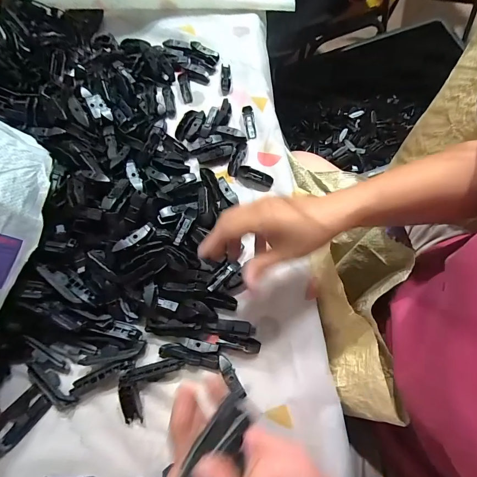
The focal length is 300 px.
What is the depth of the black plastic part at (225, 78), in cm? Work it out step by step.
Endpoints: (226, 65), (226, 95)
Actual span ≈ 5.0 cm
Apparent span = 95 - 65 = 30 px
Depth = focal length × actual span / apparent span = 300 × 5.0 / 30 = 50.0 cm
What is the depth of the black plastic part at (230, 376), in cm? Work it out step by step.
Endpoints: (219, 354), (241, 397)
Actual span ≈ 5.6 cm
Apparent span = √((241 - 219)² + (397 - 354)²) = 48 px
Depth = focal length × actual span / apparent span = 300 × 5.6 / 48 = 35.0 cm
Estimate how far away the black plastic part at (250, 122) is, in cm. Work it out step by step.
Endpoints: (246, 106), (251, 139)
Actual span ≈ 5.2 cm
Apparent span = √((251 - 246)² + (139 - 106)²) = 33 px
Depth = focal length × actual span / apparent span = 300 × 5.2 / 33 = 47.3 cm
